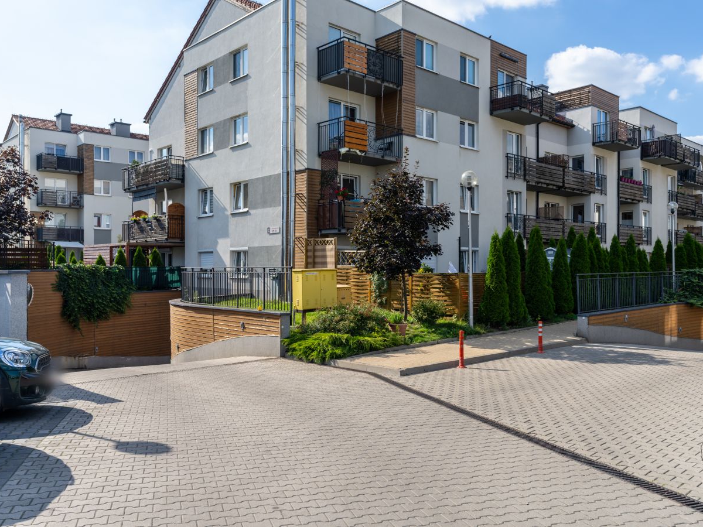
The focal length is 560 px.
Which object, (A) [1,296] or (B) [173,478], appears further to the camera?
(A) [1,296]

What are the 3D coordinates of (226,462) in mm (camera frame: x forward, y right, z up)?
(5872, -1314, -2096)

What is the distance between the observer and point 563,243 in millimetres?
19656

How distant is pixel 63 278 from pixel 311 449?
14.2 metres

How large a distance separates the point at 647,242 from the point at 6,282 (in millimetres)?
34597

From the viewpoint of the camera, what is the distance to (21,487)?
16.8 feet

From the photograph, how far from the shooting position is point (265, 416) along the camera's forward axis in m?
7.86

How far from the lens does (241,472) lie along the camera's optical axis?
5570 millimetres

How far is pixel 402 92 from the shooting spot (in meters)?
21.3

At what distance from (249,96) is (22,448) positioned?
1840 cm

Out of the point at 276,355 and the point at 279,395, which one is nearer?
the point at 279,395

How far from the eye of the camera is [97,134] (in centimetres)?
4131

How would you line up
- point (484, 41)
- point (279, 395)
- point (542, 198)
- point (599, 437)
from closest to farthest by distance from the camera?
point (599, 437) → point (279, 395) → point (484, 41) → point (542, 198)

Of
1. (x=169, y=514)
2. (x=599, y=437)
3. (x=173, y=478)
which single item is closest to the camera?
(x=169, y=514)

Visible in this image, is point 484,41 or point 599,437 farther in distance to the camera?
point 484,41

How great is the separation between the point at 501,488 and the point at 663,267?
72.1 feet

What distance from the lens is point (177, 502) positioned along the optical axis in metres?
4.81

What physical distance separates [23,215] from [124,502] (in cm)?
1635

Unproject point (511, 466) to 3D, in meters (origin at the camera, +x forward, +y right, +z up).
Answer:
(5.92, 1.70, -2.16)

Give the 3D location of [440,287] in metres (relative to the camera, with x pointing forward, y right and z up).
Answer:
(16.55, 2.65, -0.70)

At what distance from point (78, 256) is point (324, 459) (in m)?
39.4

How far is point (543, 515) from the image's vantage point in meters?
4.68

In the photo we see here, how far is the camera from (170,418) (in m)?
7.72
